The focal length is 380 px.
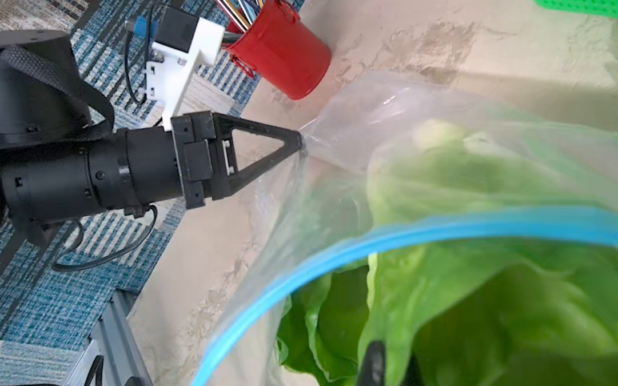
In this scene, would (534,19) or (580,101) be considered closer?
(580,101)

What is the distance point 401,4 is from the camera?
467mm

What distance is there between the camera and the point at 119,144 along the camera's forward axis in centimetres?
32.1

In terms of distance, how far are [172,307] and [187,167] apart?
0.327 metres

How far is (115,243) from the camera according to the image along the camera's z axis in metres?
0.736

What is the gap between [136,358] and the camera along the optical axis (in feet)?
1.962

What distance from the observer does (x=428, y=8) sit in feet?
1.391

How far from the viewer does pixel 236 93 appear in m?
0.763

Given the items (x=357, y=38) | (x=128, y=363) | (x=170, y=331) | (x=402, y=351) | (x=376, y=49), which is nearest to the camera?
(x=402, y=351)

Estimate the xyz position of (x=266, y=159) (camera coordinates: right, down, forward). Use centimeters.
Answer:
(-3.5, -3.0, 36.4)

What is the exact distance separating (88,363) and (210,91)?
44.1 cm

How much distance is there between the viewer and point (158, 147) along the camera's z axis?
0.321 meters

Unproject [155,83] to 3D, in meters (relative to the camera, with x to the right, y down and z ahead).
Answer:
(-0.119, -0.084, 0.335)

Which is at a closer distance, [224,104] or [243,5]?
[243,5]

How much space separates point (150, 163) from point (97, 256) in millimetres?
477

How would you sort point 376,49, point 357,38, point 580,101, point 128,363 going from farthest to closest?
point 128,363 > point 357,38 > point 376,49 > point 580,101

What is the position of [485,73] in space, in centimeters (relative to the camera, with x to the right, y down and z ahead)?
(16.3, -10.3, 32.3)

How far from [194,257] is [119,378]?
17.3 cm

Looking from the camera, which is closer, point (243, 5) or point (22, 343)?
point (243, 5)

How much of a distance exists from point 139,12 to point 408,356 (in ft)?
2.341

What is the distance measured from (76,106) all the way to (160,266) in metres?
0.397

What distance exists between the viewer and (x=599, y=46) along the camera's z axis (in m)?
0.249

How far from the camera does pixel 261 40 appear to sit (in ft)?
1.607
